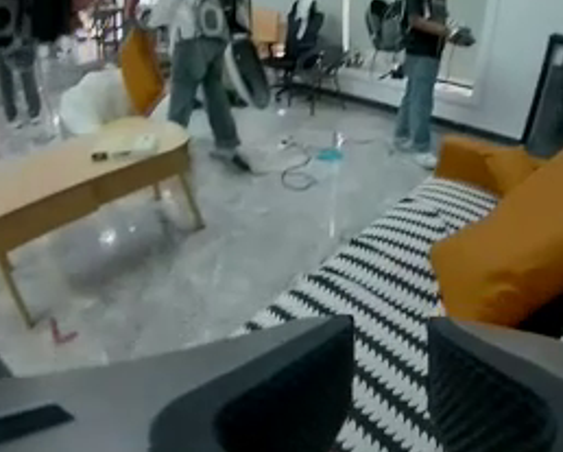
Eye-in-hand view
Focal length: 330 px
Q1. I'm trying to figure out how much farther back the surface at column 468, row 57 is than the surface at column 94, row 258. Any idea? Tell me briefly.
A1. Around 0.85 metres deeper.

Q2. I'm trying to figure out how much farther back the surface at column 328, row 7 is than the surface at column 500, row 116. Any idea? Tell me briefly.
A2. Around 1.04 metres deeper.

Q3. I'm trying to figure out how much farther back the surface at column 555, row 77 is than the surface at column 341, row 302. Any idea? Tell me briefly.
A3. Around 0.35 metres deeper.

